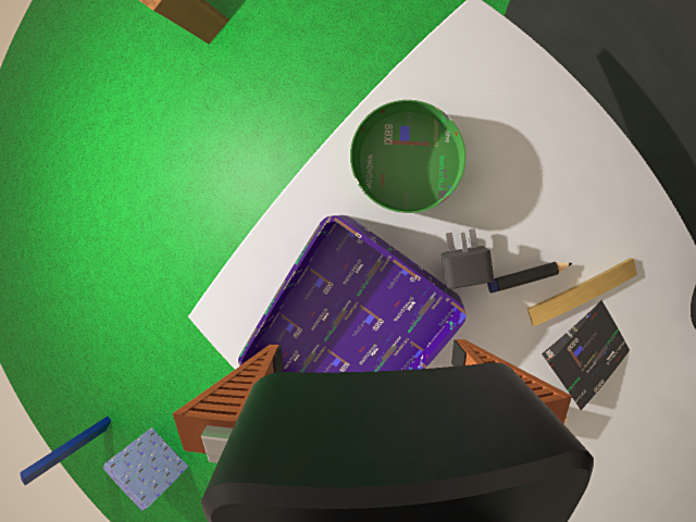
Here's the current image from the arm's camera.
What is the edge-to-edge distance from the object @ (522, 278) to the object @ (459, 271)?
0.006m
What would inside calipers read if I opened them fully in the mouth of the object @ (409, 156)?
0.100m
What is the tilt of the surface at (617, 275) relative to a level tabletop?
1 degree
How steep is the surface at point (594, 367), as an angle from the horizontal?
16 degrees
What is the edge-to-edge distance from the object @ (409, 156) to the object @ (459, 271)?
0.027m
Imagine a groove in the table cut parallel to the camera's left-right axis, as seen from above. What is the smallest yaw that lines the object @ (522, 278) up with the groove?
17 degrees
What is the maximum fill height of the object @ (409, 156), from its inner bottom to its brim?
0.030m
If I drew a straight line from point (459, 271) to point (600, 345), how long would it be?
0.195m
